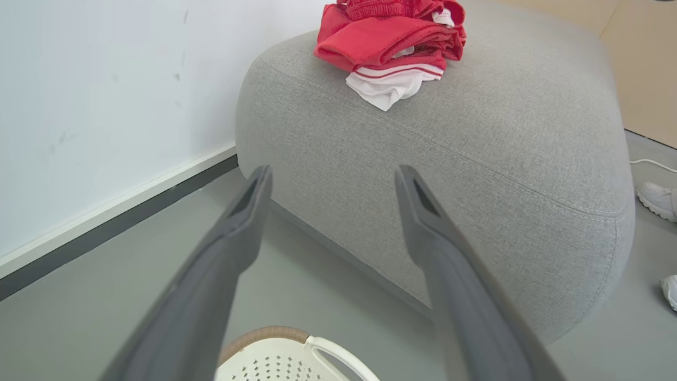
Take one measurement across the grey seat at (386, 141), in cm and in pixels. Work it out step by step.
Actual size ≈ 51.5 cm
Opposite edges: (237, 107), (633, 199)
Apparent size = √((633 − 237)² + (199 − 107)²) = 407 px
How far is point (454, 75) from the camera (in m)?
0.417
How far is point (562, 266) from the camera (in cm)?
30.6
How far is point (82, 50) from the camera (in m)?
0.381
